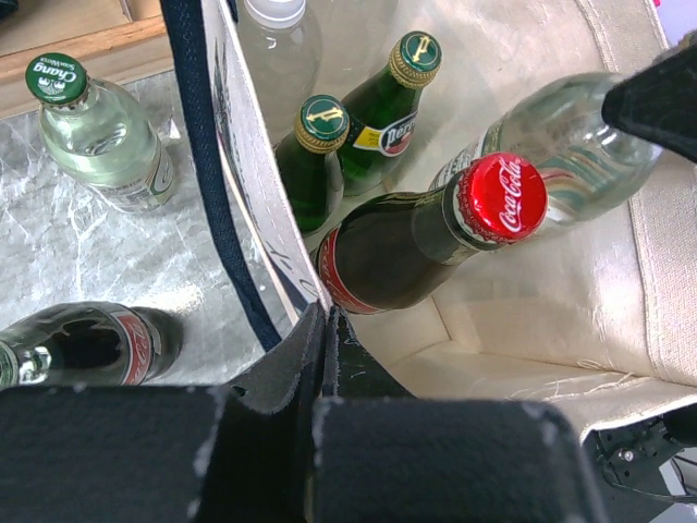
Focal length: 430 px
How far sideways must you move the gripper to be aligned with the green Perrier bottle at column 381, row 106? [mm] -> right by 26 millimetres
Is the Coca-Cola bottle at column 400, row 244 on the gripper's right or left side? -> right
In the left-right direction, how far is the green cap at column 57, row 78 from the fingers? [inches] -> left by 5.5 inches
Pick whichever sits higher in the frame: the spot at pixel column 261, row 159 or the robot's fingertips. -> the spot at pixel column 261, row 159
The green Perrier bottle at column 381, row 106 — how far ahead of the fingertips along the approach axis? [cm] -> 17.4 centimetres
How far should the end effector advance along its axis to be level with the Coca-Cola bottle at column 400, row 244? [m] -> 0.035 metres
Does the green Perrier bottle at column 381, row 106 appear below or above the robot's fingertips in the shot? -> above
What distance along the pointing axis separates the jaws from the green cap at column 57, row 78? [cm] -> 12.0 centimetres
